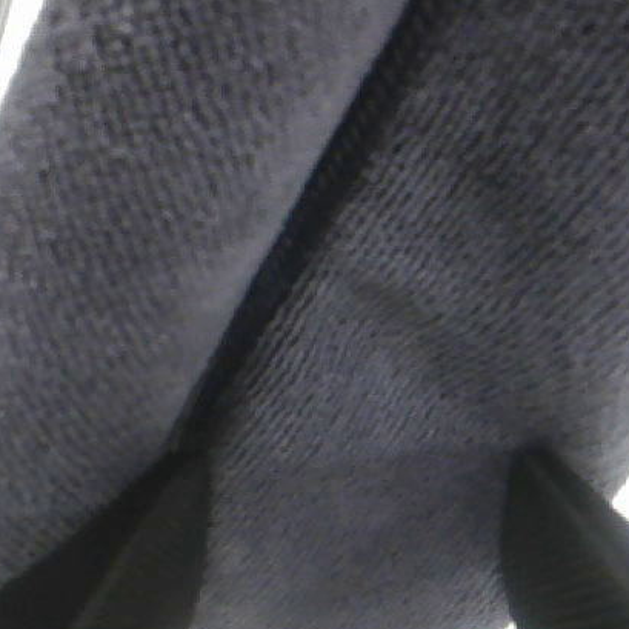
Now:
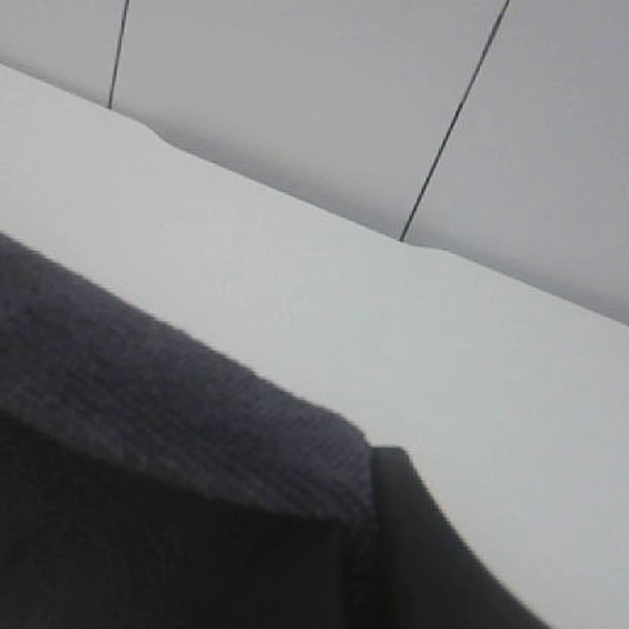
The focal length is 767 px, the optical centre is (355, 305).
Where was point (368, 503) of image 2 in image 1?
on the gripper
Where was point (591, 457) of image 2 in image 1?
out of view
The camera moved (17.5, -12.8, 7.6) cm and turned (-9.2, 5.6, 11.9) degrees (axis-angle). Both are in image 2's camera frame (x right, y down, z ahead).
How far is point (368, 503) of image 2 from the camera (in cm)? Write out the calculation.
Same point in image 1: it moves with the camera, so can't triangulate
Depth by eye: about 9.7 cm
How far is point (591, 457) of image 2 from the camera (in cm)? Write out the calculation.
Same point in image 1: out of view, so can't triangulate
Depth by eye: about 59.5 cm
